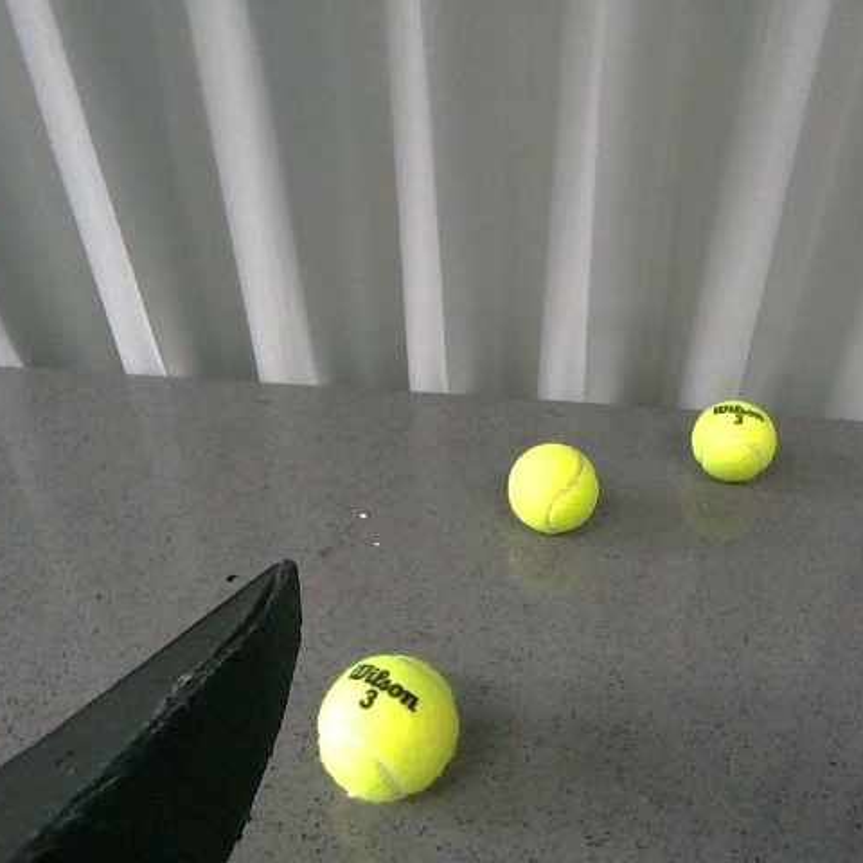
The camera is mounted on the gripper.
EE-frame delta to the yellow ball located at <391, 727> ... Left 68mm / down 202mm / forward 137mm.
